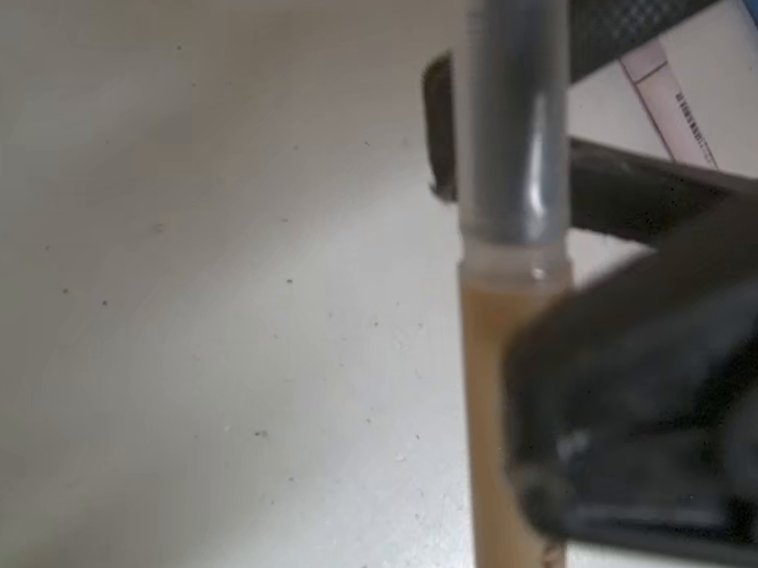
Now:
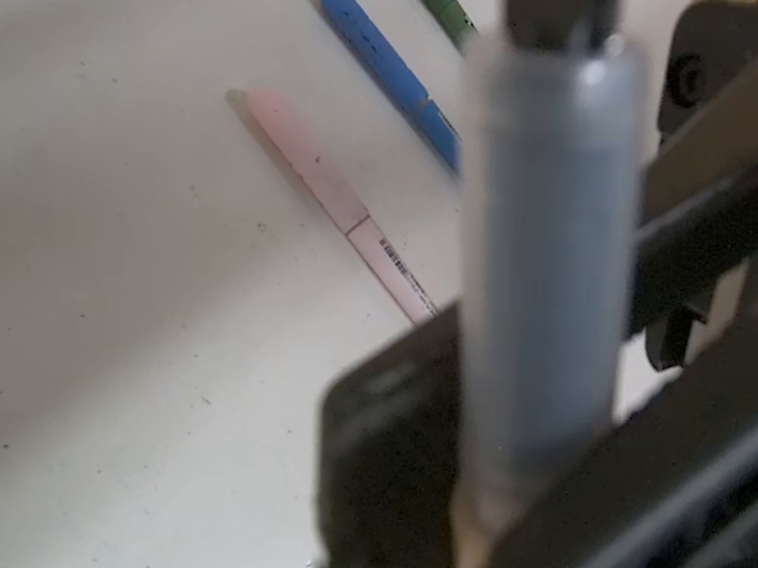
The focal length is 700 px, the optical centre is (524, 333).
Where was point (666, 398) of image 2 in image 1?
moved
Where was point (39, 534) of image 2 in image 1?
[316, 381]
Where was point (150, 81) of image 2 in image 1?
out of view
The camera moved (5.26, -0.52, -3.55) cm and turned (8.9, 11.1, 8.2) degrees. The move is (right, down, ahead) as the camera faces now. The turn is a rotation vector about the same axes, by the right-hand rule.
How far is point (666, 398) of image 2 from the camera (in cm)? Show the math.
Same point in image 1: it moved, so can't triangulate
Depth ≈ 4.8 cm
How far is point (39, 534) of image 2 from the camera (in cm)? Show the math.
Same point in image 1: (316, 381)
Lens distortion: small, but non-square pixels can throw off triangulation
Depth ≈ 18.6 cm
